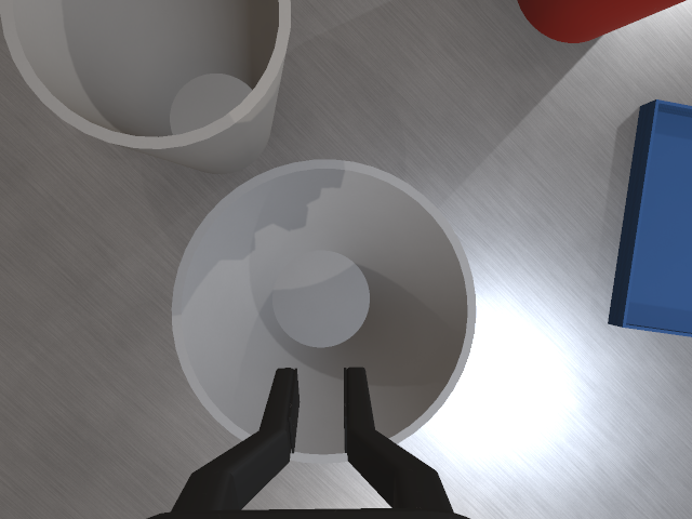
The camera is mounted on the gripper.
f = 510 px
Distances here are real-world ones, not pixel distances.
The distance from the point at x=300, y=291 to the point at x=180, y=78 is 10.9 cm.
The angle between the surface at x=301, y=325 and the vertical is 90°.
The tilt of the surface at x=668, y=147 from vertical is 90°.
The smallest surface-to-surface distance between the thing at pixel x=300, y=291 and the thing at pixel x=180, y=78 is 0.9 cm.
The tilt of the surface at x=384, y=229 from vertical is 31°.
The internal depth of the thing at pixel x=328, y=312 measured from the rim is 5.2 cm.
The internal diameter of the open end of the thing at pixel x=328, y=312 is 10.7 cm.
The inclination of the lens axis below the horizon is 84°.
